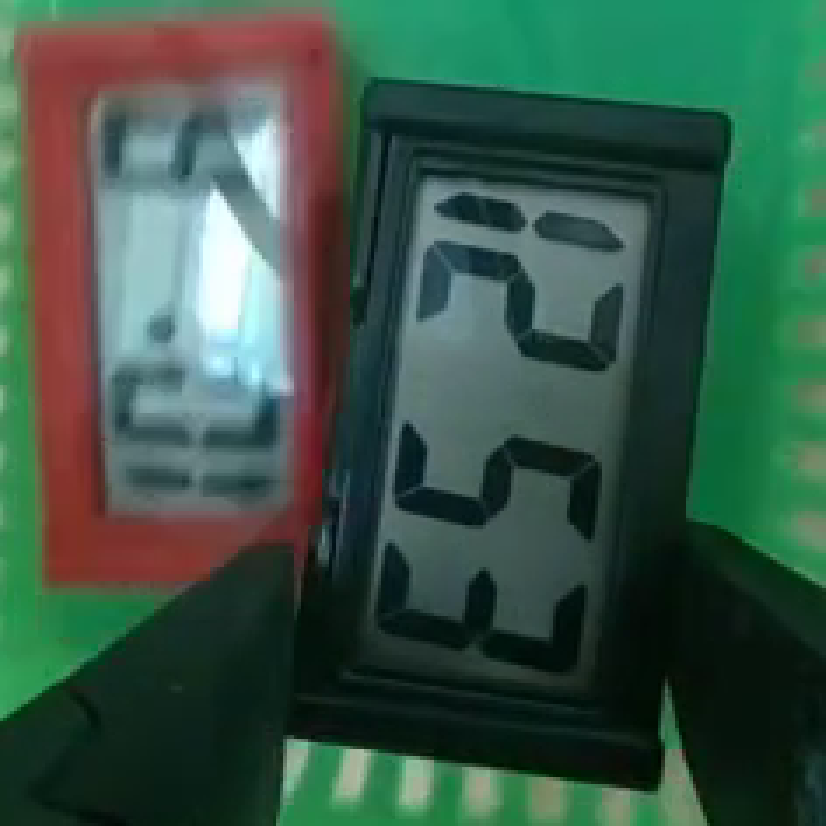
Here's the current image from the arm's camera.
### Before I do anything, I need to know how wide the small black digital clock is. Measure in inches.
1.3

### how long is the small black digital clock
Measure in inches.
2.4

